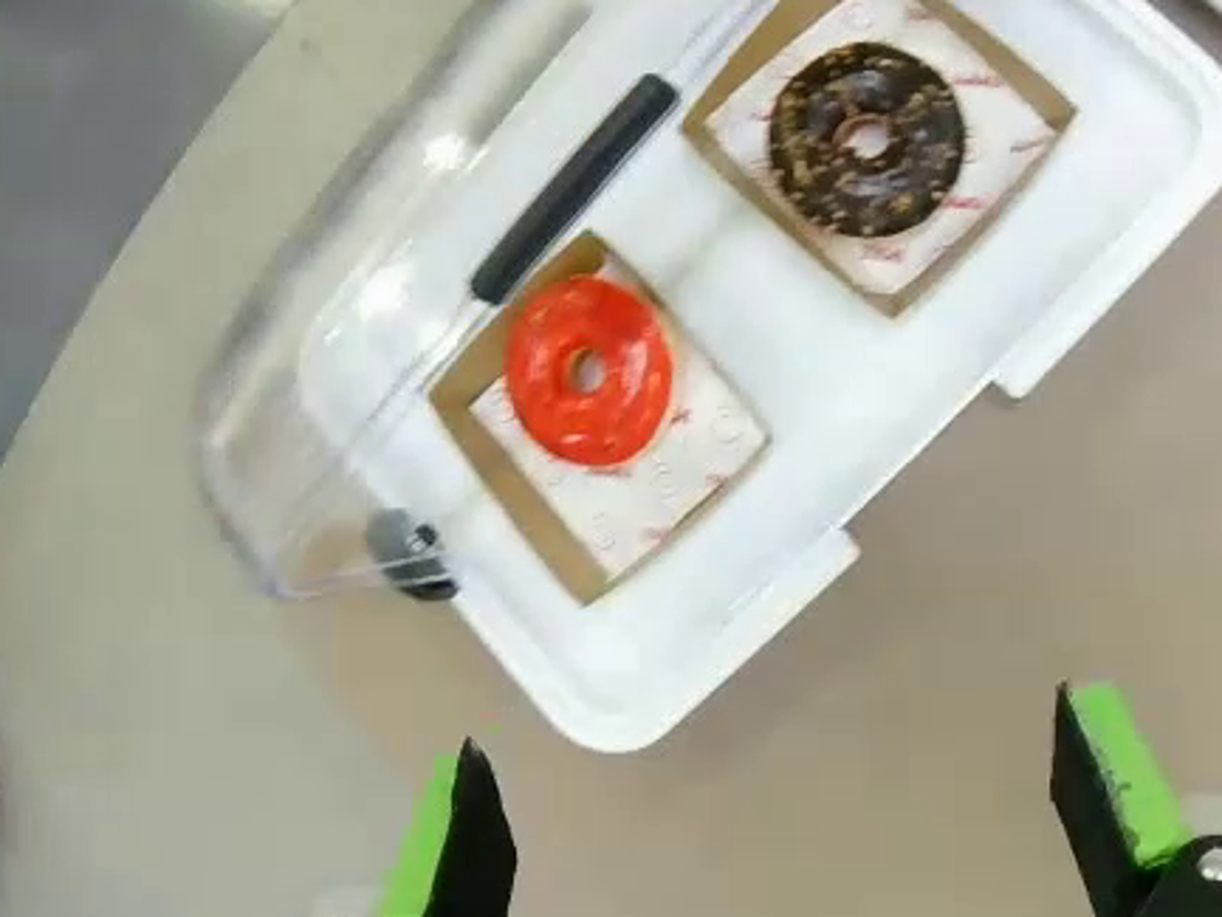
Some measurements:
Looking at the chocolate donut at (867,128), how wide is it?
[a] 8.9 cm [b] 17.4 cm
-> a
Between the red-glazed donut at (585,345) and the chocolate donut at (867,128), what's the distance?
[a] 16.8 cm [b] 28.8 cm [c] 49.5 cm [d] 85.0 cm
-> a
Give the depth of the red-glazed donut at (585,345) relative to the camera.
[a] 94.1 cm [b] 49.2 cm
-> b
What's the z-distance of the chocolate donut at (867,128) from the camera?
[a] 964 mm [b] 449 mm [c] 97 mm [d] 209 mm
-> b
